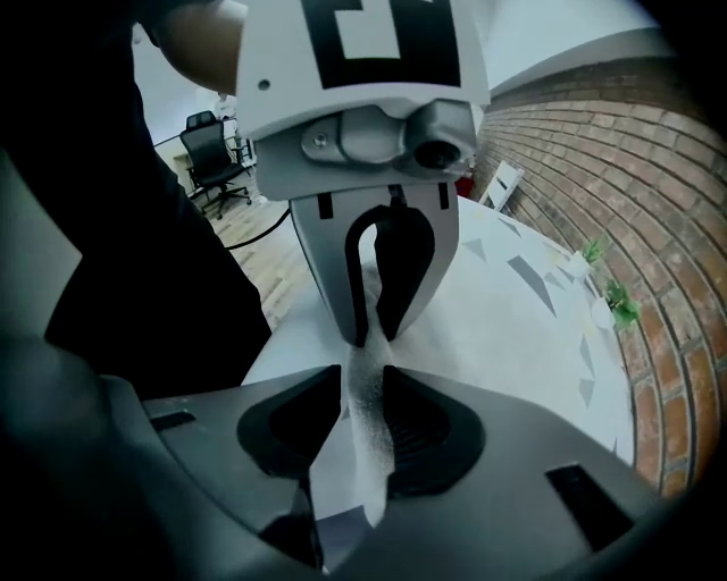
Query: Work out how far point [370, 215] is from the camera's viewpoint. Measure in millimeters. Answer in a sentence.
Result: The camera is separated from point [370, 215] by 100 millimeters.
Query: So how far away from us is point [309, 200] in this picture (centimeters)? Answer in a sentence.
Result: In camera coordinates, point [309, 200] has a depth of 8.7 centimeters.
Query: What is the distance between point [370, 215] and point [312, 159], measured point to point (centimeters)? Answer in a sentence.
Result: The distance separating point [370, 215] and point [312, 159] is roughly 4.5 centimeters.
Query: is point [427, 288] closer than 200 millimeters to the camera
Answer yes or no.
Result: yes
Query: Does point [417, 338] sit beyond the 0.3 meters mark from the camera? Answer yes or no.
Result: no
